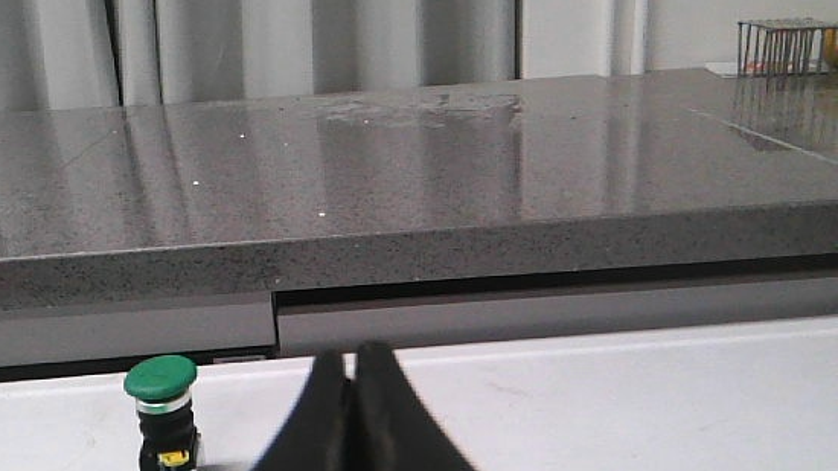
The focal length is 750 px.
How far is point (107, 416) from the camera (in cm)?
50.5
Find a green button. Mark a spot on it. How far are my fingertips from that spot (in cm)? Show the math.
Where the fingertips would meet: pixel (364, 404), depth ≈ 11.7 cm
Green button: pixel (162, 377), depth ≈ 40.0 cm
Ahead = object depth − fingertip depth = 40.0 − 11.7 = 28.3 cm
Right of the fingertips ≈ -10.1 cm
Down from the fingertips ≈ 6.3 cm
Straight-line distance = √(ahead² + right² + down²) = √(28.3² + (-10.1)² + 6.3²) = 30.7 cm
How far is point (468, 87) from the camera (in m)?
1.082
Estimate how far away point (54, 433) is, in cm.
49.1
